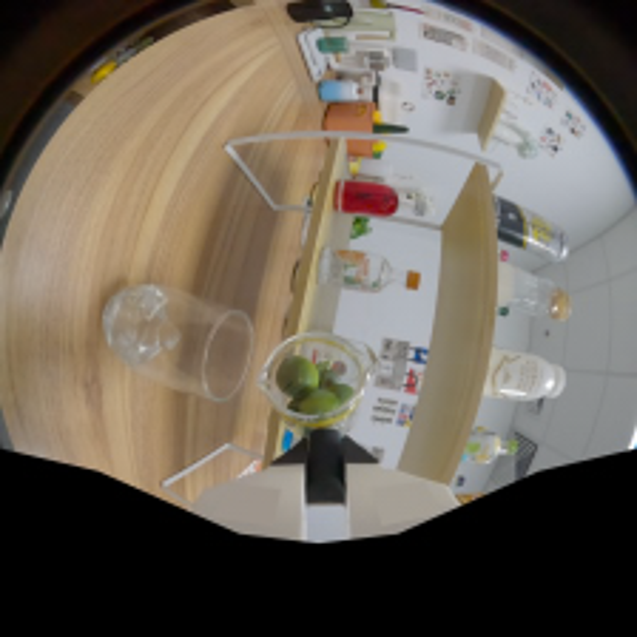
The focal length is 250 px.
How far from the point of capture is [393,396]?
75.28 inches

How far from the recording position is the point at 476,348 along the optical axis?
0.191 meters

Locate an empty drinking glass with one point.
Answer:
[174,339]

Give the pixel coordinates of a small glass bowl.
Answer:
(317,376)

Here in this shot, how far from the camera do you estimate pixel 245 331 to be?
174 mm

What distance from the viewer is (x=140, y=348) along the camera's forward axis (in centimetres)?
13.1

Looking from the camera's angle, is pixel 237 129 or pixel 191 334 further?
pixel 237 129

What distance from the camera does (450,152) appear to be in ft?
0.624

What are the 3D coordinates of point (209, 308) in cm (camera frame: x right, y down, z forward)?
(-6.7, -0.7, 14.2)

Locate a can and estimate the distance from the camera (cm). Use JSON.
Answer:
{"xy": [368, 197], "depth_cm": 23.2}

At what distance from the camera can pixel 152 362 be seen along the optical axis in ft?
0.428

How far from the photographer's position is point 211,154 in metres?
0.239

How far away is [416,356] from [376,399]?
1.570 feet

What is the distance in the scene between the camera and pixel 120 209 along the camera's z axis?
14.8 cm

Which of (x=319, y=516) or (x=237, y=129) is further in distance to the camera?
(x=319, y=516)

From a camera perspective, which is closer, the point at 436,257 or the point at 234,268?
the point at 234,268

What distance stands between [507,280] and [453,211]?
167 mm

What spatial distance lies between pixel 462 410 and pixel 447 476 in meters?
0.064

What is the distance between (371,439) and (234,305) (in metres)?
1.934

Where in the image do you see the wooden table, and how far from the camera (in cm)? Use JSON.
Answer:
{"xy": [129, 186], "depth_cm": 14.6}

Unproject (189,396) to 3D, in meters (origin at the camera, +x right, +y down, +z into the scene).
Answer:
(-0.182, 0.107, 0.304)
